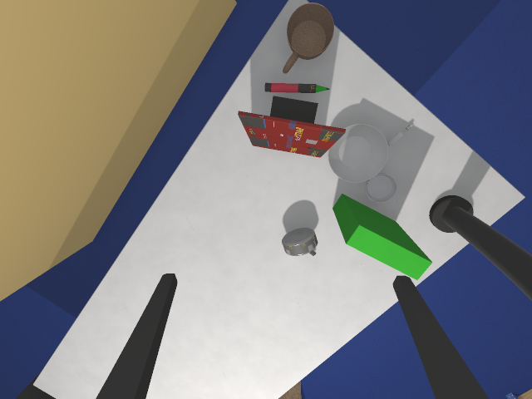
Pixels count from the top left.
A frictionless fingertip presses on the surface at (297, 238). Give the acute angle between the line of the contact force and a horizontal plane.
roughly 1 deg
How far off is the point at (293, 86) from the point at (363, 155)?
roughly 0.225 m
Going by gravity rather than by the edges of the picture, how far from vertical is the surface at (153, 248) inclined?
roughly 90 deg
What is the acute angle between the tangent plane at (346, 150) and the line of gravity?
roughly 90 deg
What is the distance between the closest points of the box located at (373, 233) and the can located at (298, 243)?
roughly 0.065 m
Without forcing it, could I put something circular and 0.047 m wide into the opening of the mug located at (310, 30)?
yes
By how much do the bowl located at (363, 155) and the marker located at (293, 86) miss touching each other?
roughly 0.090 m
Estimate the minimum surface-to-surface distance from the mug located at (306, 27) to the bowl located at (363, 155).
roughly 0.154 m
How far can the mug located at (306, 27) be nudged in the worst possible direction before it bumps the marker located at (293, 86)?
roughly 0.026 m
